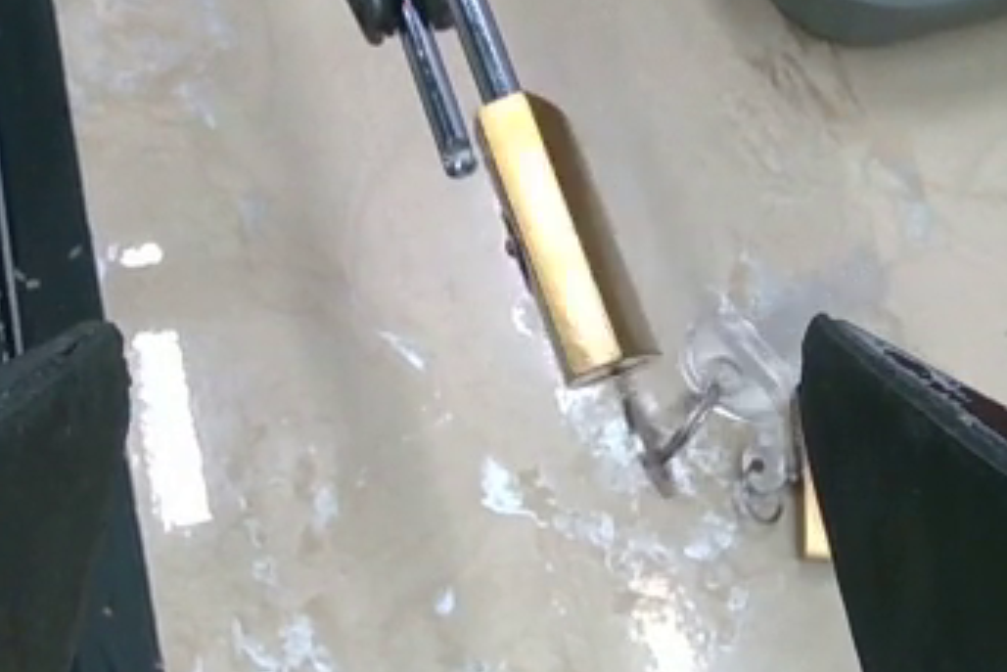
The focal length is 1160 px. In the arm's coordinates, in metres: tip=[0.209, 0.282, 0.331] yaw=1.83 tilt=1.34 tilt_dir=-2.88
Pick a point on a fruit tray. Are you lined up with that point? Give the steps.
Fruit tray: pixel (832, 4)
Spot straight below the gripper: (482, 630)
Gap right in the image ~ 0.149 m
Gap up in the image ~ 0.241 m
Image right, in the arm's axes = (cos(yaw), sin(yaw)) = (cos(1.83), sin(1.83)) = (-0.256, 0.967)
Image up, in the arm's axes = (-sin(yaw), cos(yaw)) = (-0.967, -0.256)
Move = gap right * image right + gap up * image up = 0.149 * (-0.256, 0.967) + 0.241 * (-0.967, -0.256) = (-0.271, 0.082) m
Target = tip + move = (0.209, 0.282) + (-0.271, 0.082) = (-0.062, 0.364) m
Length of the move = sqrt((-0.271)**2 + 0.082**2) = 0.283 m
Lined up (within 0.02 m)? 0.283 >= 0.02, so no
